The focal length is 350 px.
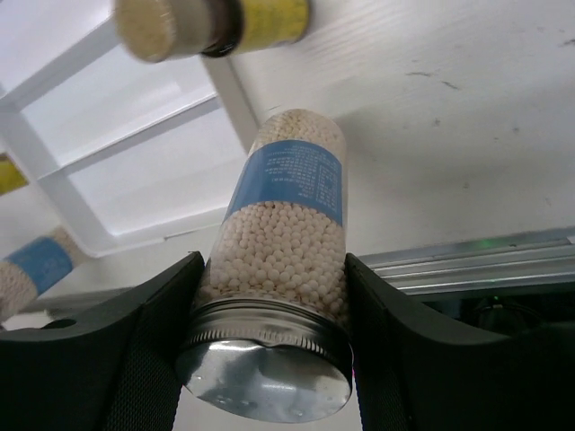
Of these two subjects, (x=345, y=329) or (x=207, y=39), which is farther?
(x=207, y=39)

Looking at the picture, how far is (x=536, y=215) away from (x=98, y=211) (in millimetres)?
451

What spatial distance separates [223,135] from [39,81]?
0.206m

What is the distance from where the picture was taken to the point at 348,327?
11.1 cm

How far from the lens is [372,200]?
30.2cm

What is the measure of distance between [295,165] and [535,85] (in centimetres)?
18.0

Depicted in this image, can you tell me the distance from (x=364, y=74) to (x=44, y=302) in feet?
2.191

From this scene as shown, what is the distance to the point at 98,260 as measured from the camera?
19.47 inches

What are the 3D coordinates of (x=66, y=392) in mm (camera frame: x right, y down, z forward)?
(-38, 30, 60)

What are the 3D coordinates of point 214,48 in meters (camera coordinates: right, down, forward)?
(-0.034, -0.080, 0.163)

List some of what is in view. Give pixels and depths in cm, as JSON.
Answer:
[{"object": "pellet bottle", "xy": [287, 224], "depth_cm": 12.4}]

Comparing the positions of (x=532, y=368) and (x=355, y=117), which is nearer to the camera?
(x=532, y=368)

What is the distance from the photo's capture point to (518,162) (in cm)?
24.7

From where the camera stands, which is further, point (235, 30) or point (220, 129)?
point (220, 129)

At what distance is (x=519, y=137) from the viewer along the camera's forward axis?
239mm

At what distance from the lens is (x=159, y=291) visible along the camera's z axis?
0.326 ft

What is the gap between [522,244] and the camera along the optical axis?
0.281 metres

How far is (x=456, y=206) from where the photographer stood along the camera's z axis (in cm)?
27.9
